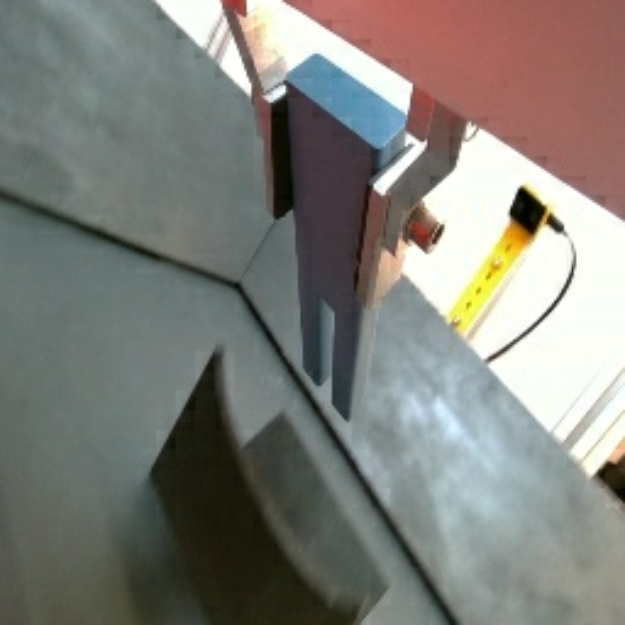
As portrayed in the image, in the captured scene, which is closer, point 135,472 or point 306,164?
point 306,164

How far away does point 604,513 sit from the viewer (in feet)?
1.252

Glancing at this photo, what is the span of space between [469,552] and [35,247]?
424 mm

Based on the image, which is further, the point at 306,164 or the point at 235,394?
the point at 235,394

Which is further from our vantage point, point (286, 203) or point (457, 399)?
point (457, 399)

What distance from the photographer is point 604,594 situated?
0.346 m

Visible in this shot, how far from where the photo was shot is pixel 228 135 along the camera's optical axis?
0.496m

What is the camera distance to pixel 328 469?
1.216 ft

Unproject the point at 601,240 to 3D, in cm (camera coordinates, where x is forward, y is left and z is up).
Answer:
(49.8, -39.0, 7.4)

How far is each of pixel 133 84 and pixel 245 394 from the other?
26.3 centimetres

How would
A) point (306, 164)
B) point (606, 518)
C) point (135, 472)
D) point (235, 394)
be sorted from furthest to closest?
point (606, 518) → point (235, 394) → point (135, 472) → point (306, 164)

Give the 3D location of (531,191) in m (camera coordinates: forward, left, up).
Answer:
(0.480, -0.286, 0.118)

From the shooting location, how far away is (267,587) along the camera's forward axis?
0.176 m

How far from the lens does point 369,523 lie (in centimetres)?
35.8

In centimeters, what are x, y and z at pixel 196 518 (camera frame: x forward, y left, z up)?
(20.4, 5.8, -8.2)

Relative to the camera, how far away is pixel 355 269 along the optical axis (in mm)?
145

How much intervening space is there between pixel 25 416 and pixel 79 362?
2.02 inches

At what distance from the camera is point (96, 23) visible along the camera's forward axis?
0.357 m

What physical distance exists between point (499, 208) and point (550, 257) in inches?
3.42

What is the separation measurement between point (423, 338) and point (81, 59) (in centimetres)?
42.6

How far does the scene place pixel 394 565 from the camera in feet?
1.116

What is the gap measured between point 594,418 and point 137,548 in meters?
0.500

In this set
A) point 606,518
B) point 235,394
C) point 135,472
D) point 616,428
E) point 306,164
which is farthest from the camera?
point 616,428
